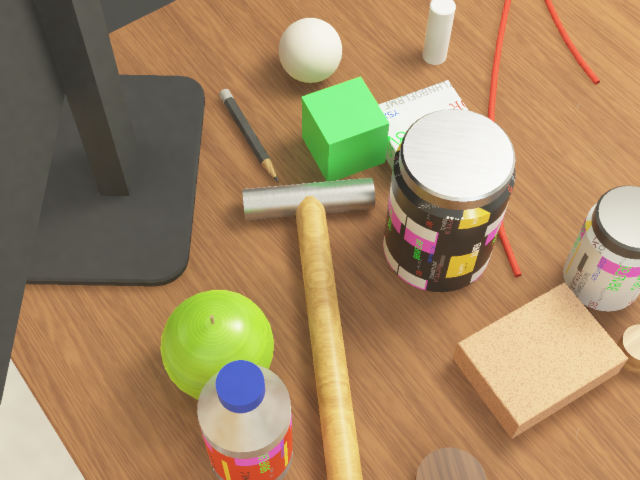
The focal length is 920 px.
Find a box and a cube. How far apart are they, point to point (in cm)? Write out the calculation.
Box: at (538, 359), depth ~ 68.6 cm
Cube: at (344, 129), depth ~ 76.4 cm
Difference in the image plane ~ 23.1 cm
Depth difference = 76.4 - 68.6 = 7.8 cm
Distance = sqrt(difference in the image plane**2 + depth difference**2) = sqrt(23.1**2 + 7.8**2) = 24.4 cm
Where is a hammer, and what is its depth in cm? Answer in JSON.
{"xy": [322, 301], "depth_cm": 71.4}
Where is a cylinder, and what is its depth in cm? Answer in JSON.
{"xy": [438, 31], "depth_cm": 83.7}
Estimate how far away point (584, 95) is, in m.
0.86
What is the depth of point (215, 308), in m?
0.65
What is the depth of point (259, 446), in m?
0.58
